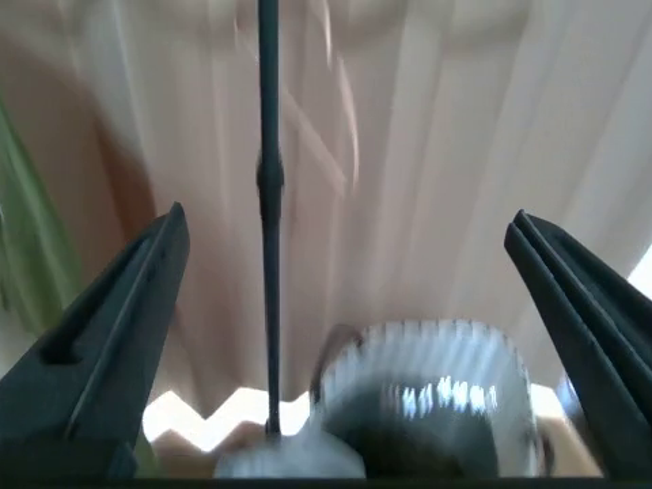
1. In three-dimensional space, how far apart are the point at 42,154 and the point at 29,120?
5.4 cm
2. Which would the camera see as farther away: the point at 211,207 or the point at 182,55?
the point at 211,207
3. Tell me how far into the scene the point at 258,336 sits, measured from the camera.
101.8 cm
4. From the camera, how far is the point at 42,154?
65.1 cm
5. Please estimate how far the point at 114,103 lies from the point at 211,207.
22.2 cm
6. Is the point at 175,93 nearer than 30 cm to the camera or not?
no
